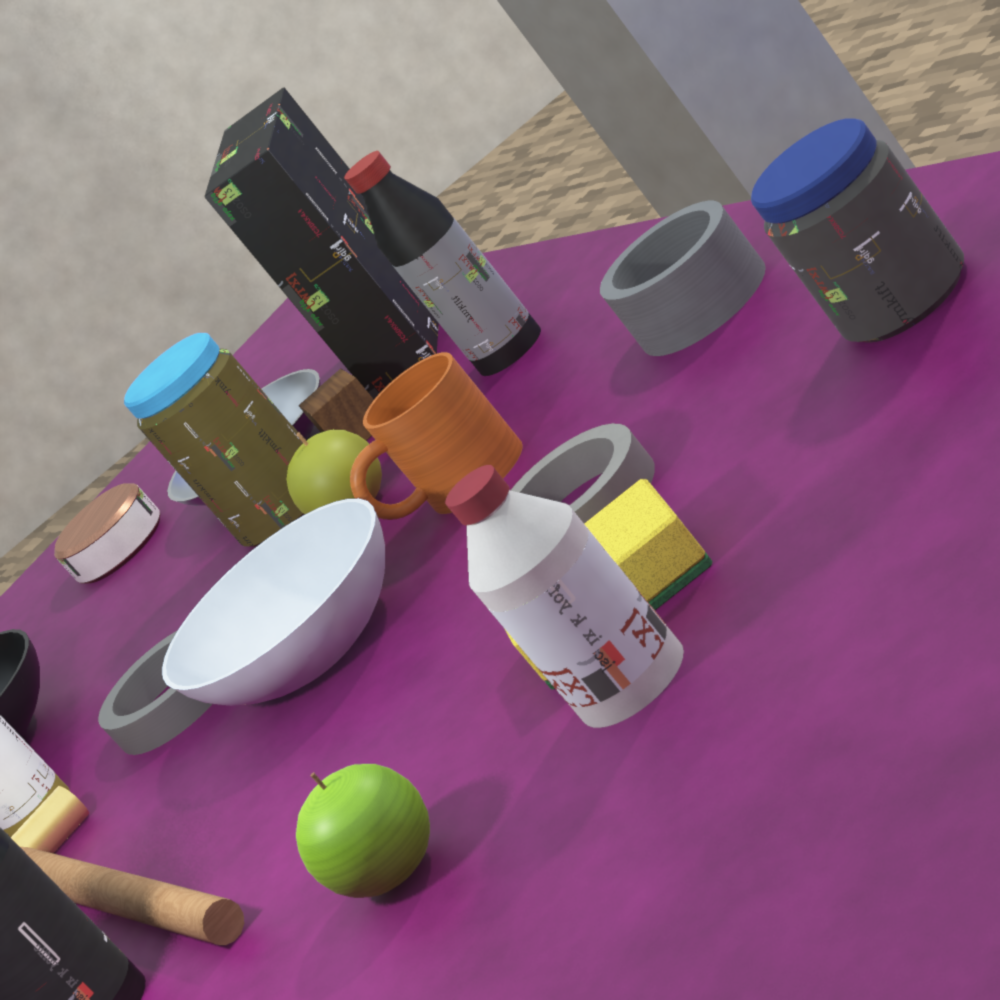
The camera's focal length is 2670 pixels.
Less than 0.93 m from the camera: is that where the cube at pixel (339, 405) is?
Nope.
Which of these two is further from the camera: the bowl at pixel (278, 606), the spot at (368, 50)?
spot at (368, 50)
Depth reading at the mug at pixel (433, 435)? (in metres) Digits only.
1.69
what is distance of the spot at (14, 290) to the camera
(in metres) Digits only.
4.62
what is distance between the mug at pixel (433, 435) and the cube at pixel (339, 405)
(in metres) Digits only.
0.25
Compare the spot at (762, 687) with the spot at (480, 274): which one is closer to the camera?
spot at (762, 687)
